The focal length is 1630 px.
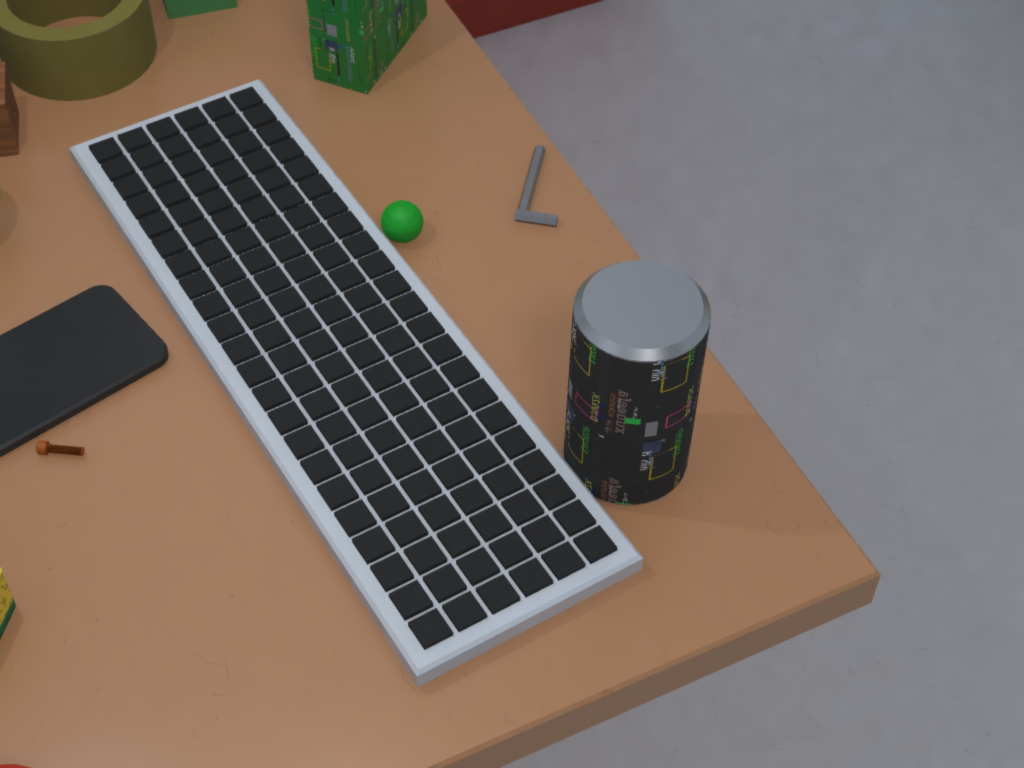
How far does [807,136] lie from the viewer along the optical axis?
2.272 m

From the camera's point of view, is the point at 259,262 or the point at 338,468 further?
the point at 259,262

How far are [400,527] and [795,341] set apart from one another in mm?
1278

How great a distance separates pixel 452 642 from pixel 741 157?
1565 mm

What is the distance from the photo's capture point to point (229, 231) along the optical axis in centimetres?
95.5

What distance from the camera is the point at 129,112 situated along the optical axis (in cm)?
104.5

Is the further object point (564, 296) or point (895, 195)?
point (895, 195)

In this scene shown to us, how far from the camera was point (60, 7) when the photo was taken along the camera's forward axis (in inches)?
43.25

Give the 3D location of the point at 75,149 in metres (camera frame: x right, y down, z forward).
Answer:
(-0.268, -0.144, 1.001)

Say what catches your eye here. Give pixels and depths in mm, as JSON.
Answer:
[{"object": "keyboard", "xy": [355, 381], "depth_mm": 880}, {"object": "bolt", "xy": [58, 449], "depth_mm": 861}]

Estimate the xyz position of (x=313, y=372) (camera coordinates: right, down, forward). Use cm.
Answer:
(-10.8, -0.6, 88.4)

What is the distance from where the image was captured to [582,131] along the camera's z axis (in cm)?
227.1

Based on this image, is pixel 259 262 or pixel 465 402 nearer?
pixel 465 402

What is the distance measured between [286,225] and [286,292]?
54mm

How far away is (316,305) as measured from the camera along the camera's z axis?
0.916 m

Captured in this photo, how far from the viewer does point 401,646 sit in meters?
0.778

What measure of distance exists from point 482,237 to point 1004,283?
1293 mm

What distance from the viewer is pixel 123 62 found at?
104.9 centimetres
